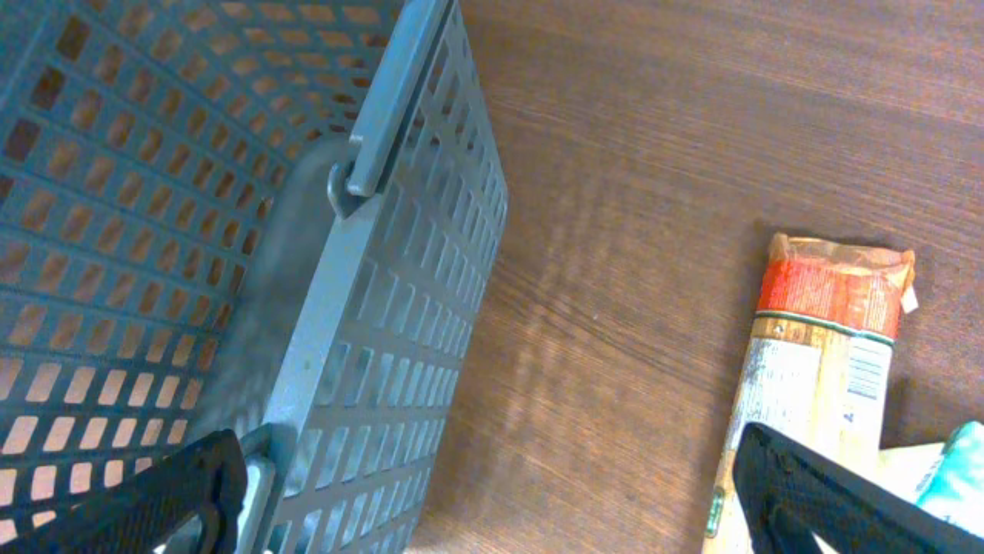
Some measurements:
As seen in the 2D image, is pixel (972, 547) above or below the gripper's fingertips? below
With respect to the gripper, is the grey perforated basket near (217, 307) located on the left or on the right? left
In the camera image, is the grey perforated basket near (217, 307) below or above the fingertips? above
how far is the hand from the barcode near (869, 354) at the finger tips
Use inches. 13.5 in
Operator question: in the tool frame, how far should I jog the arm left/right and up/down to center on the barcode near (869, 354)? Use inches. right by 9.8 in, then down by 4.6 in
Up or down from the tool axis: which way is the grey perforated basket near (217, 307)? down
